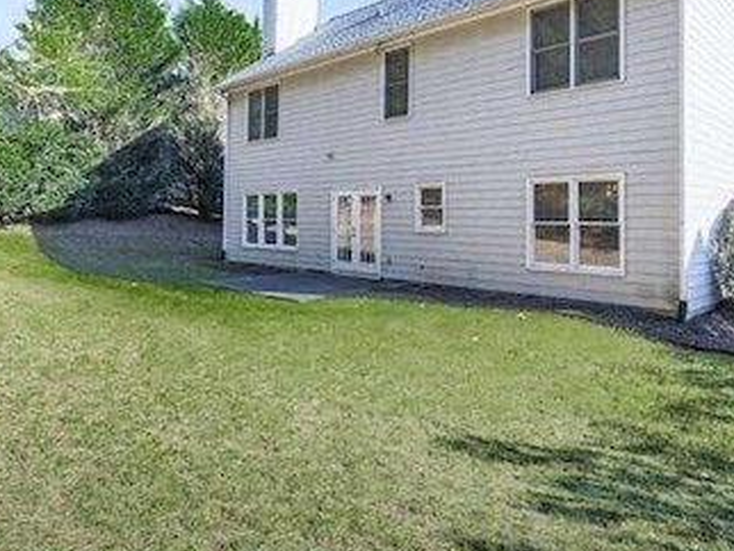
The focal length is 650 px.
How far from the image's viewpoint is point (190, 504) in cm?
387

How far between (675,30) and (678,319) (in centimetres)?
407

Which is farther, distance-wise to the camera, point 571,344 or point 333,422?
point 571,344

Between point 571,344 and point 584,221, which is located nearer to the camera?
point 571,344

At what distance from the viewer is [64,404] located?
535cm

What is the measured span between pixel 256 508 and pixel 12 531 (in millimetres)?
1224

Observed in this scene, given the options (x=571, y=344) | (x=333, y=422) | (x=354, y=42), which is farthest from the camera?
(x=354, y=42)

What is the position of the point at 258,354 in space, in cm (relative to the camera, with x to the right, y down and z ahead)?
(-111, 76, 690)

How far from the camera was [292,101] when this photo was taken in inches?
607

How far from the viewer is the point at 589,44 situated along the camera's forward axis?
9830 millimetres

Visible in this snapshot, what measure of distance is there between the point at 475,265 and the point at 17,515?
8958 millimetres

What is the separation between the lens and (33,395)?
18.1 ft

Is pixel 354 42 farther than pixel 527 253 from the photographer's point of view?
Yes

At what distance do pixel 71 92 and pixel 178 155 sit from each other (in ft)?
60.4

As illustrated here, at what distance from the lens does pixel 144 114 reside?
2123cm

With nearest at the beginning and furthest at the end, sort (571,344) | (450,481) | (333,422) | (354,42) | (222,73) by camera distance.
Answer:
1. (450,481)
2. (333,422)
3. (571,344)
4. (354,42)
5. (222,73)

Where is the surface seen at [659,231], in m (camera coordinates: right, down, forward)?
(4.18, -0.68, 9.26)

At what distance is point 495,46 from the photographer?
1097cm

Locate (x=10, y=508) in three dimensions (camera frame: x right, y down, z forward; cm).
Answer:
(-194, 124, 377)

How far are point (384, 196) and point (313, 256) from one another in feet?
8.83

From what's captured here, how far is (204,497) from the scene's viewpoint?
394 centimetres

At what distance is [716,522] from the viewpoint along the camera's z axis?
3841mm

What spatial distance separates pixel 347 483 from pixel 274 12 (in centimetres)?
1682
